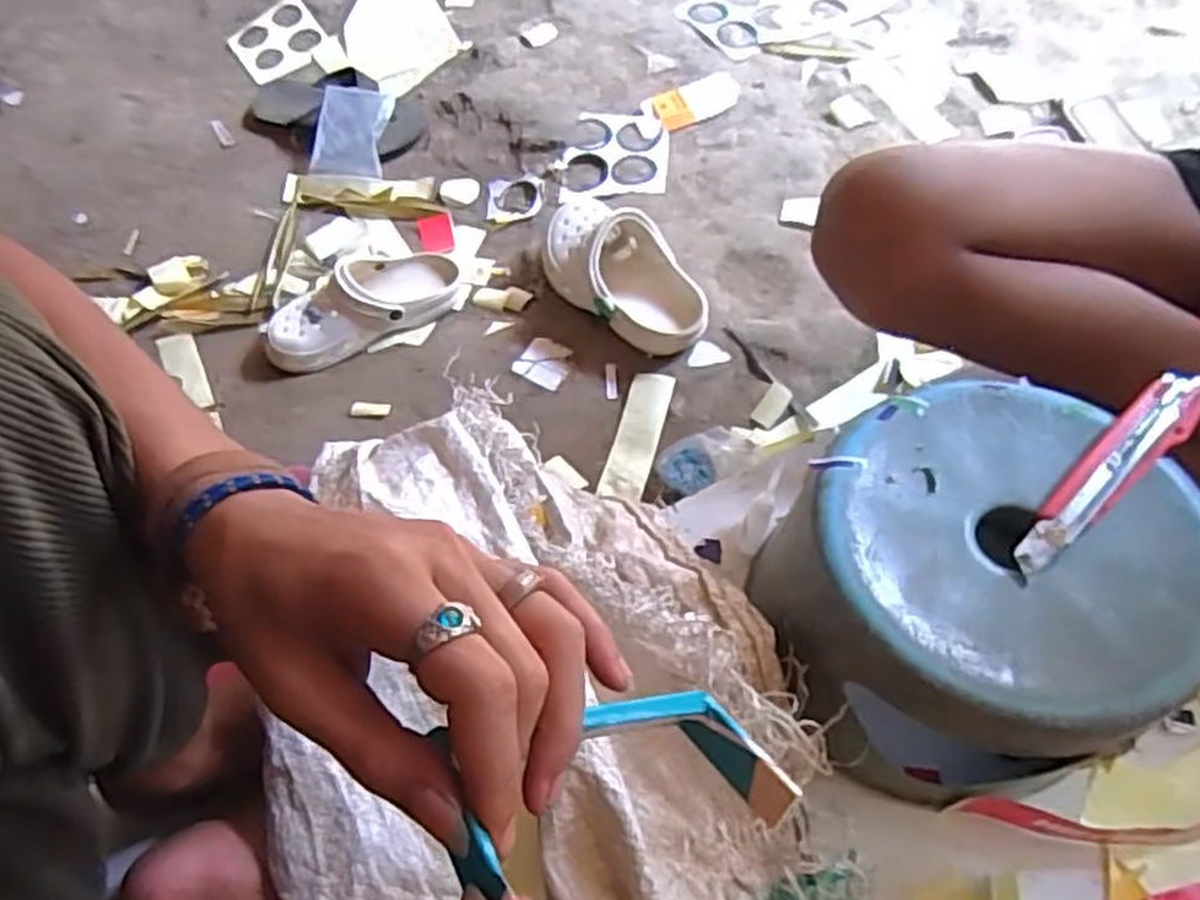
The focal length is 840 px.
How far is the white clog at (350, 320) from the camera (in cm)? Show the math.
Opposite edges: (261, 348), (456, 263)
Real size ≈ 25.3 cm
Size in the image = sqrt((456 - 261)^2 + (348 - 263)^2) = 213 px
Distance = focal length * real size / size in the image = 840 * 25.3 / 213 = 99.8 cm
